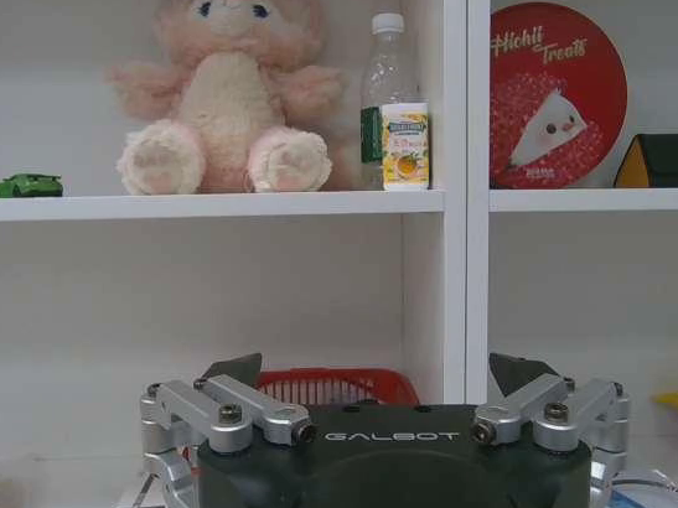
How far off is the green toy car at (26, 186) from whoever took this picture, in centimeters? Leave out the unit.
44.2
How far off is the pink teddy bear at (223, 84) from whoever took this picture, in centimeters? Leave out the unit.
50.2
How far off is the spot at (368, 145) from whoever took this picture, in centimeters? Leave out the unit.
49.0
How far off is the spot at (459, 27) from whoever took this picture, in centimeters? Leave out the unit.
38.6
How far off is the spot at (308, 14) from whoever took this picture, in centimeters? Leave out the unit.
56.0
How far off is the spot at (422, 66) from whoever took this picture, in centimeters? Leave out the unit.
47.5
